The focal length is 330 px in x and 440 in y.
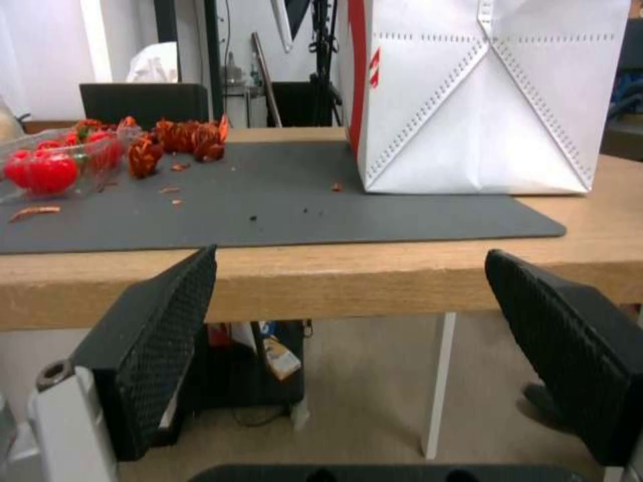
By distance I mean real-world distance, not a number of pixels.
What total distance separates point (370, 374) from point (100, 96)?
1.11 m

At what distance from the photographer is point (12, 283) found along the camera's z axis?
16.4cm

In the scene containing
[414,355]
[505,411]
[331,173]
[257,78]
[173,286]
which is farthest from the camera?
[257,78]

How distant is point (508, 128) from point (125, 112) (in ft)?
2.29

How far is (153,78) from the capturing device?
2.290 ft

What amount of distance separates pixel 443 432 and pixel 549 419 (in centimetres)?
39.6

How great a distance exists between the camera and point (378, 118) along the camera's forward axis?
0.874ft

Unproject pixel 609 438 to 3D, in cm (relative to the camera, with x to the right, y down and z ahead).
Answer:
(6.3, 3.3, 6.9)

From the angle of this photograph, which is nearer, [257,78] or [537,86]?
[537,86]

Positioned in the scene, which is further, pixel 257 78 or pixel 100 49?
pixel 257 78

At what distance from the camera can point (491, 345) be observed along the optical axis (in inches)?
56.58

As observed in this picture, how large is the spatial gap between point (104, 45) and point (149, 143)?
1.749ft

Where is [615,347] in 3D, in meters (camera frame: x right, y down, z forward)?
(0.064, 0.018, 0.070)

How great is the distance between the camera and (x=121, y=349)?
7.0 cm

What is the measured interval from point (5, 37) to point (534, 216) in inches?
40.36

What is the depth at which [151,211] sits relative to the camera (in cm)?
25.4

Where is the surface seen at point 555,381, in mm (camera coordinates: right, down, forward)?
(63, 29, 85)

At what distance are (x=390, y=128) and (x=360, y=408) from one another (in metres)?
1.05

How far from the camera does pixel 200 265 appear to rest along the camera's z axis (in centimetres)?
10.3

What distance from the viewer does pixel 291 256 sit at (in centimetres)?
18.3

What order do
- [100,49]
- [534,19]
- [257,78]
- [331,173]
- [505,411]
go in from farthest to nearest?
[257,78], [505,411], [100,49], [331,173], [534,19]

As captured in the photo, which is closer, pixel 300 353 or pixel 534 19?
pixel 534 19

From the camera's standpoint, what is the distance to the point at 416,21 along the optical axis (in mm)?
251
